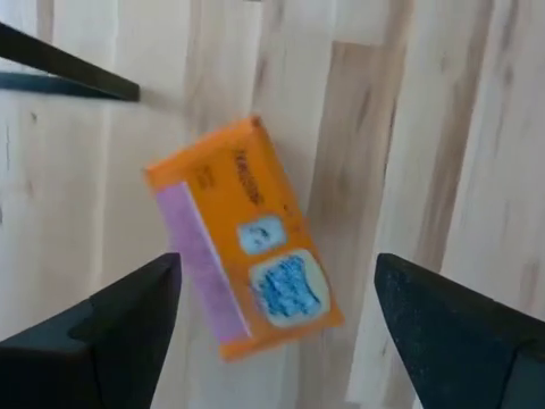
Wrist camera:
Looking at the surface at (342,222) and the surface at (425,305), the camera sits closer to the surface at (425,305).
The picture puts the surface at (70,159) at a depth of 23.8 cm.
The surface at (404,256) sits 23.7 cm from the camera.
